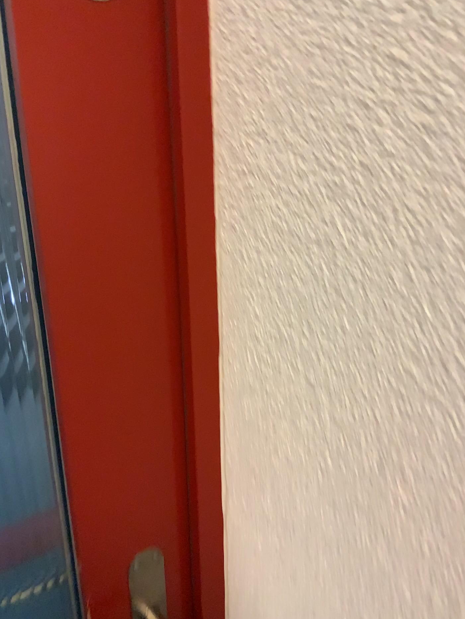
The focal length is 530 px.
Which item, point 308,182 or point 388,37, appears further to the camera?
point 308,182

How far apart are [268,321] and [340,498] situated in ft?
0.46

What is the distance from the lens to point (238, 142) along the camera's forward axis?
0.41 meters

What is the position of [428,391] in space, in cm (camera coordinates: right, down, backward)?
(11, 5, -30)

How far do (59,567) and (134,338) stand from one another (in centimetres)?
29

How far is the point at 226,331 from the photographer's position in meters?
0.48

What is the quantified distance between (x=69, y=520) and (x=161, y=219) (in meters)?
0.28

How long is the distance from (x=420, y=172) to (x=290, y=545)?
0.32 meters

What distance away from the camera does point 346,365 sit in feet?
1.16

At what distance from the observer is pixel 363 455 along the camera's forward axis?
353 mm

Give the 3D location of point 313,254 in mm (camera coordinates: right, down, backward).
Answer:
(55, -38, -362)

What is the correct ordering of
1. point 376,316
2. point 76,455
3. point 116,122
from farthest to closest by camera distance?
point 76,455
point 116,122
point 376,316

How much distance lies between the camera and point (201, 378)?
502mm

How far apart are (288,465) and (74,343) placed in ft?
0.65

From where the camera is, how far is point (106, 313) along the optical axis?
44cm

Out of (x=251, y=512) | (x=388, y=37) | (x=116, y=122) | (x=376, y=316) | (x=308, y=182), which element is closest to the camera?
(x=388, y=37)

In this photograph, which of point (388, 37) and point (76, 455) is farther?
point (76, 455)

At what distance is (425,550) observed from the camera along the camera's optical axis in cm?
32

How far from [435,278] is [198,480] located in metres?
0.34

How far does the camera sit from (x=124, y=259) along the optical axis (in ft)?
1.45

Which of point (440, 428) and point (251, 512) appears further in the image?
point (251, 512)

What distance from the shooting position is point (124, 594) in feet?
1.73

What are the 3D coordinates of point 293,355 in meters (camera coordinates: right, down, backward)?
(0.05, 0.03, -0.40)
